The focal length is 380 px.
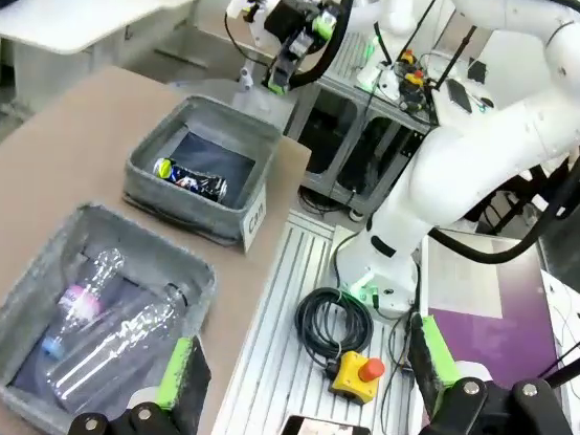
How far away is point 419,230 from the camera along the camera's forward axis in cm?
65.2

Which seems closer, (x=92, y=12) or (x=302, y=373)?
(x=302, y=373)

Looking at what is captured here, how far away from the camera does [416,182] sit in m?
0.580

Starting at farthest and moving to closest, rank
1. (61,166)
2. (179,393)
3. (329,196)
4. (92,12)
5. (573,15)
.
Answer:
(329,196), (92,12), (61,166), (573,15), (179,393)

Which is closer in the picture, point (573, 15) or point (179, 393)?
point (179, 393)

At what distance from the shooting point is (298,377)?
26.03 inches

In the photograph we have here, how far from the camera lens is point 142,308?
492 millimetres

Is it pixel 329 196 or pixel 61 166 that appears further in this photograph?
pixel 329 196

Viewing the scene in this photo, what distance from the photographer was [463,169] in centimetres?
52.8

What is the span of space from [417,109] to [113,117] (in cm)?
126.1

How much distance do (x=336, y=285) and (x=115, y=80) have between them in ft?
2.399

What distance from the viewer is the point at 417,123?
1.513 meters

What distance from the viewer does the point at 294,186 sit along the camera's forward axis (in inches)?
30.98

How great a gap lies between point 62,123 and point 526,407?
87.0cm

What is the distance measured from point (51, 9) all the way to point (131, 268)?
46.42 inches

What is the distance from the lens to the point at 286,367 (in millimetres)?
668

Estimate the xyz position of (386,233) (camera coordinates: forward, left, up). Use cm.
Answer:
(70.5, -18.4, -2.9)

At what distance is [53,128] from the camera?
0.684m

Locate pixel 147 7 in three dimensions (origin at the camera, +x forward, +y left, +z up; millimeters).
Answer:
(1230, 542, 806)

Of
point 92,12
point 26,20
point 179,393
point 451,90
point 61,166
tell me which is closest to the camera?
point 179,393

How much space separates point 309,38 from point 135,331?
0.470m

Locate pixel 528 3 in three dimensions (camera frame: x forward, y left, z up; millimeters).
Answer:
(362, -302, 277)

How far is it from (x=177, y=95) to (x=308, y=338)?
0.636 metres
